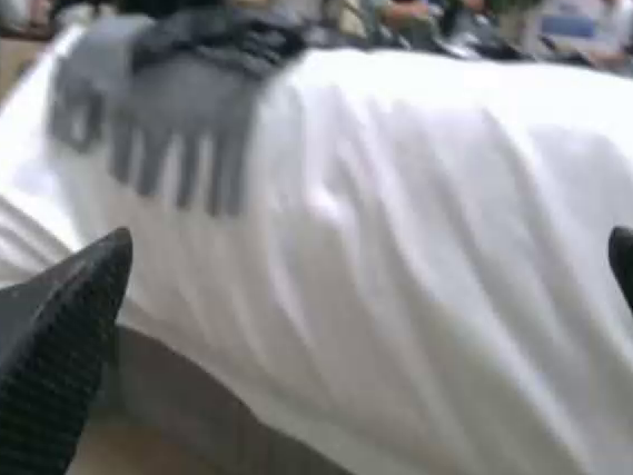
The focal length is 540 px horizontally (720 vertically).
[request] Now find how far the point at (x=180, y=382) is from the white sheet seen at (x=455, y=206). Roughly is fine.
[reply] about 601 mm
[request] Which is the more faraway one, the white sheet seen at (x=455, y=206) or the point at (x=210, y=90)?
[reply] the point at (x=210, y=90)
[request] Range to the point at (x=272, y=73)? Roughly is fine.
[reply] about 613 mm
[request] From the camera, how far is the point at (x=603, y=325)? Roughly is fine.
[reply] about 402 mm
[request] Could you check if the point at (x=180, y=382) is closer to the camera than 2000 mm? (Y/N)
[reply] Y
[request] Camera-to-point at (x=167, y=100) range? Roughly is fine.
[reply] about 700 mm
